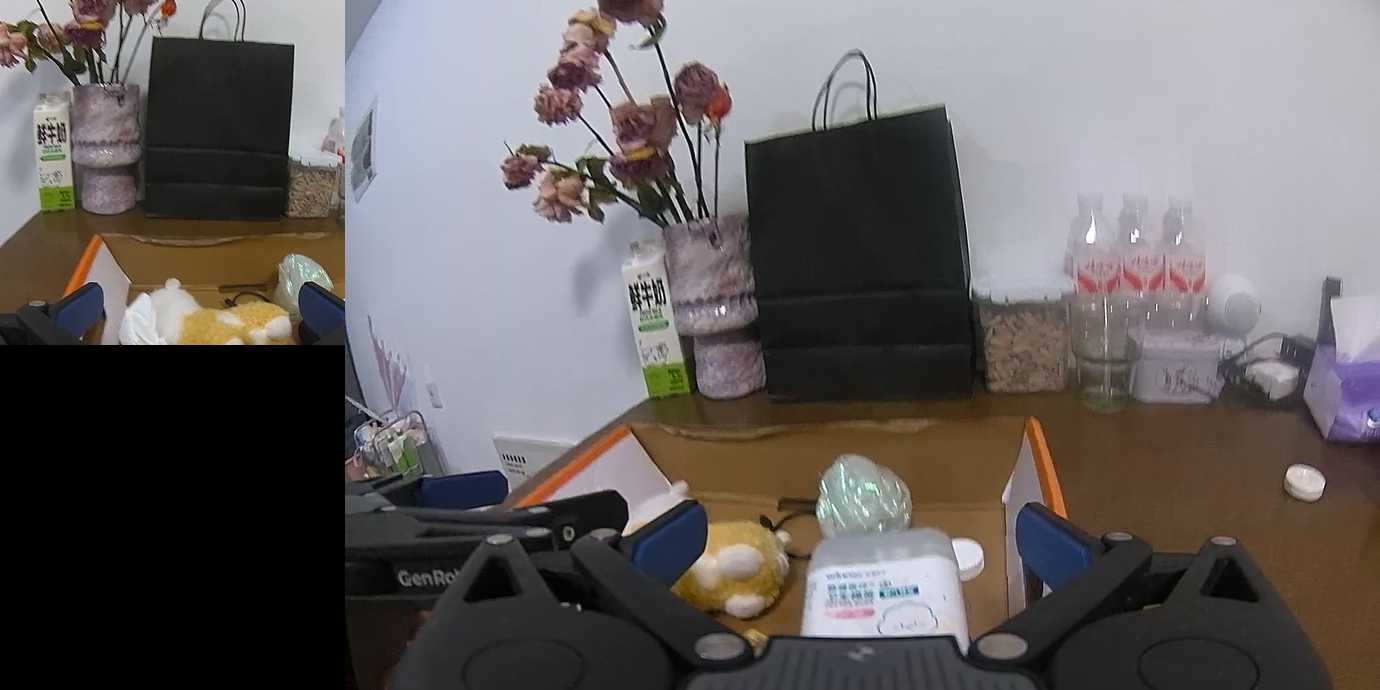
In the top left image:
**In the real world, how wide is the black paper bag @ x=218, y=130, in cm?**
25.4

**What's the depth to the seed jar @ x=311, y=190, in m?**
0.563

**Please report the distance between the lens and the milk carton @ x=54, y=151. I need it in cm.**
53.3

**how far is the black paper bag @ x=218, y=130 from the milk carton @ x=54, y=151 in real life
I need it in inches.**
12.3

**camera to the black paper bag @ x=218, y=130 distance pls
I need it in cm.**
52.0

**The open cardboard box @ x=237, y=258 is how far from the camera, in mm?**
340

